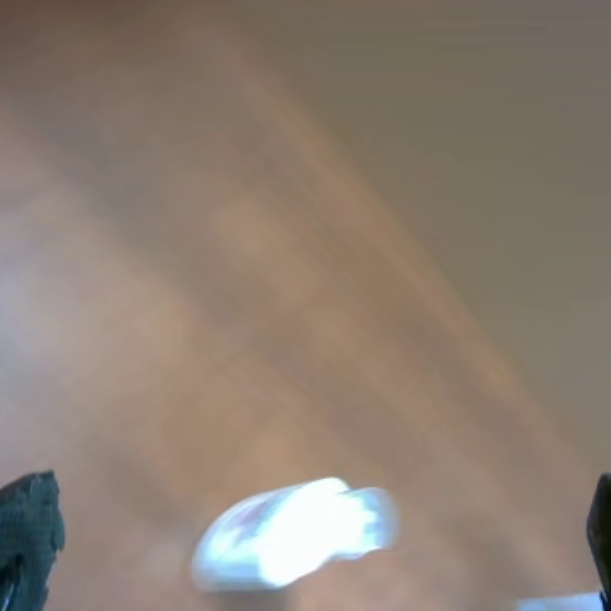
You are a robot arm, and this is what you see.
Tell me the along-axis distance from the gripper's tips to the white bottle. I need it in cm. Round it. Leave out the unit. -> 14
For alignment with the white bottle, how should the TCP move across and up or down in its own frame in cm? Round it. Leave out the unit. Count right and up as positive. -> (-1, -16)
